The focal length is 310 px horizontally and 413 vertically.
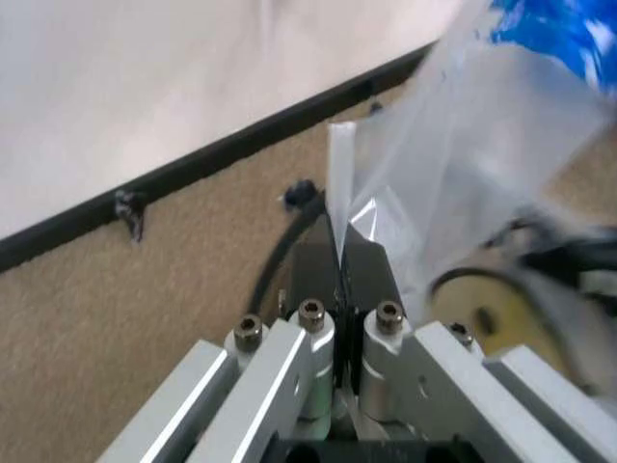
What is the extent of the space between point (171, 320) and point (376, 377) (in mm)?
433

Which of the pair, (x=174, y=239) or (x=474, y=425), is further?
(x=174, y=239)

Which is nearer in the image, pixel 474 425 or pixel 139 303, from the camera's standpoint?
pixel 474 425

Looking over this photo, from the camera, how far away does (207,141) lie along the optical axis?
0.470 metres

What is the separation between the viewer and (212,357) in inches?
3.07

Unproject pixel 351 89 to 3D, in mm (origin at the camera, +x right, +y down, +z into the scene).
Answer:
(76, -184, 521)

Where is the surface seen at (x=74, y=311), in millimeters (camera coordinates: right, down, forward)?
(-339, 82, 456)

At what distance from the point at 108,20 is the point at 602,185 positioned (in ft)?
2.385

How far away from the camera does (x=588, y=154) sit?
539 millimetres

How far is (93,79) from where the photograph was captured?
32.7 cm

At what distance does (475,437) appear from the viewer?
6.1cm

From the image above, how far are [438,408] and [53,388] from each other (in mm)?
535

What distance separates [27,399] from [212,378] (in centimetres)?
51.8

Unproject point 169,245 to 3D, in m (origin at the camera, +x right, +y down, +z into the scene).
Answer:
(-0.212, 0.011, 0.486)

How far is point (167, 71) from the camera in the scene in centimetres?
35.9

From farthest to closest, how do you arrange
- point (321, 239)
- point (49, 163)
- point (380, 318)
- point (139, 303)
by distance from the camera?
point (139, 303), point (49, 163), point (321, 239), point (380, 318)

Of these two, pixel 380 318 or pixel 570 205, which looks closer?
pixel 380 318

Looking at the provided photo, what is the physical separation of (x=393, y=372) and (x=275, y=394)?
0.036 metres

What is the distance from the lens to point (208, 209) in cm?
50.1

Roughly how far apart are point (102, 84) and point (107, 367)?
287 mm

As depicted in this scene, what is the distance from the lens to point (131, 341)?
1.468 feet

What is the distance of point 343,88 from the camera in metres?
0.512

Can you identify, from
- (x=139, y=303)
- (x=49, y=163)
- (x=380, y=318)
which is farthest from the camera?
(x=139, y=303)
